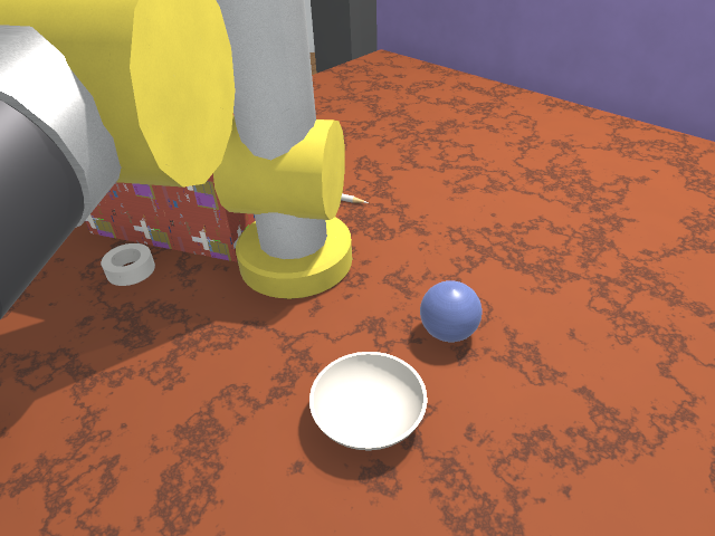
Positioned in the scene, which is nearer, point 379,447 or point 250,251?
point 379,447

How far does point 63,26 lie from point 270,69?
24.6cm

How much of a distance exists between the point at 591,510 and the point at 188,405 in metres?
0.327

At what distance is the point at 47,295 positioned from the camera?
0.589m

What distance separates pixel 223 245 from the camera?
60.9 centimetres

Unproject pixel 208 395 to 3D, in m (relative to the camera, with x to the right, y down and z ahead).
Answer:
(-0.131, 0.112, 0.476)

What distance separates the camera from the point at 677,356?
19.28 inches

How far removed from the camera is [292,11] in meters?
0.423

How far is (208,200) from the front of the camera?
57.4 cm

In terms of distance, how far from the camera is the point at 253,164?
0.494m

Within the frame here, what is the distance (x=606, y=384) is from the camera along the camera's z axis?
46.9 centimetres

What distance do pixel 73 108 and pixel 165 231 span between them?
0.442 m

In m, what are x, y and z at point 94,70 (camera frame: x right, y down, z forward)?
(-0.099, -0.074, 0.205)

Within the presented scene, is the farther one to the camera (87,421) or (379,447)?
(87,421)

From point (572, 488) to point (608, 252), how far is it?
11.86 inches

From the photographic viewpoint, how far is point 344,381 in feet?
1.546
